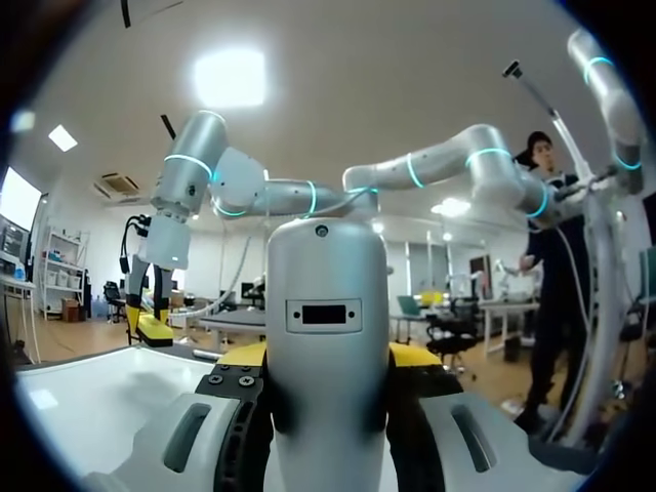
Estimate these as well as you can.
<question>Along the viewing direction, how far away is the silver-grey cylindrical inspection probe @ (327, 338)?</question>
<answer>Approx. 0.07 m.</answer>
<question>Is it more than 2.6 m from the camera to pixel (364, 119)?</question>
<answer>No.</answer>
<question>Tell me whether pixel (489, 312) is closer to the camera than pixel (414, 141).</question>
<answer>No.</answer>
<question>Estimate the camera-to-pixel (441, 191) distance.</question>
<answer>Approx. 3.24 m.</answer>
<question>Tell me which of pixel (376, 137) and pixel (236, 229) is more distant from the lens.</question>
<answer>Pixel (236, 229).</answer>
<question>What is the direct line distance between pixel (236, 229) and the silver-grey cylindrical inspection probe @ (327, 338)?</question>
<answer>Approx. 5.18 m.</answer>
